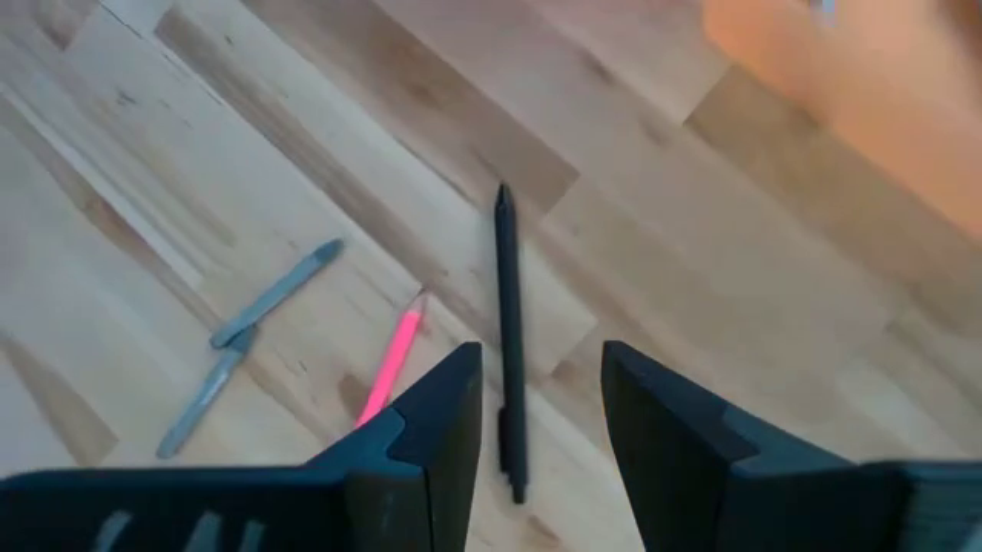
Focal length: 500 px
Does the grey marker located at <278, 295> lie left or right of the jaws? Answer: Left, judging by the image.
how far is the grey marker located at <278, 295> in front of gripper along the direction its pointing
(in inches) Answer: 5.5 inches.
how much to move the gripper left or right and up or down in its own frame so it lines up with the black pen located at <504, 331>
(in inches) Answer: The gripper should go 0.4 inches left and 1.9 inches down.
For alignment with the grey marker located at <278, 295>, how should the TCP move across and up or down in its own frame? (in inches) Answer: Shift 4.9 inches left and 1.7 inches down.
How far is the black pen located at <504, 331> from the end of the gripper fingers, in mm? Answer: 122 millimeters, roughly.
